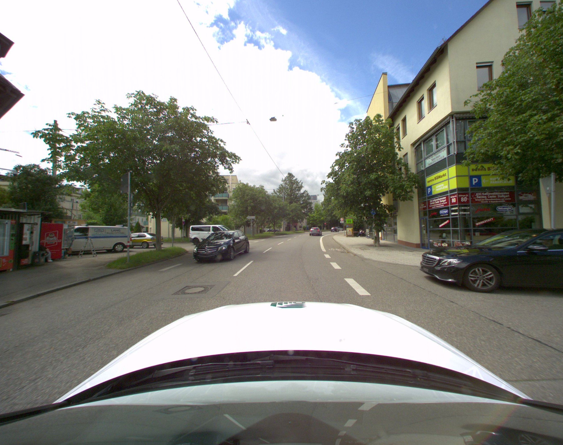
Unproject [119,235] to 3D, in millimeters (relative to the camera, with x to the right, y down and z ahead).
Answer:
(-12094, 945, 16079)

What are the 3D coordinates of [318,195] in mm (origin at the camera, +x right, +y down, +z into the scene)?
(9306, -6633, 52749)

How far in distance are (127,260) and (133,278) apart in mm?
3679

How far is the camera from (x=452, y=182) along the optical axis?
38.6ft

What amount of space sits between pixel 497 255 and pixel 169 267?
10.8 metres

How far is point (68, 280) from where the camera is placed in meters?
7.19

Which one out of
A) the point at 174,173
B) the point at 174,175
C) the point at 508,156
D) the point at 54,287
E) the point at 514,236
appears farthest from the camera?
the point at 174,175

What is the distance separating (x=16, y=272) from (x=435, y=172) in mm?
21306

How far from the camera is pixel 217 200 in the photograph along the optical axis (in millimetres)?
48645

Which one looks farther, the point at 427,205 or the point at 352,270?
the point at 427,205

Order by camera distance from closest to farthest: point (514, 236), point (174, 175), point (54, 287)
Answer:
point (514, 236)
point (54, 287)
point (174, 175)

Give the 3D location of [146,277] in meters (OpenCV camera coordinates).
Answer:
(-4.69, 1.89, 7.46)

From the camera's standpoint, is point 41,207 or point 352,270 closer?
point 352,270

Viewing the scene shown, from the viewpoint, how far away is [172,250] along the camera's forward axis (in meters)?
15.0

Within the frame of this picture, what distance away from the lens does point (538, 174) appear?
838cm

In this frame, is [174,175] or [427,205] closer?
[174,175]

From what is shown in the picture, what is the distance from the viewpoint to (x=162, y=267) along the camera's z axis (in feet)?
31.6

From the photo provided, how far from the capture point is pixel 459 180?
11.4 meters

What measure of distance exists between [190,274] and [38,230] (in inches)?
341

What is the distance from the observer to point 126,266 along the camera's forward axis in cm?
926

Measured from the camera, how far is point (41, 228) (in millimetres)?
10190

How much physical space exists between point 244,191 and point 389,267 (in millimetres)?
26948

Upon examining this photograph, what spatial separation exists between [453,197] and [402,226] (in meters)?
6.11
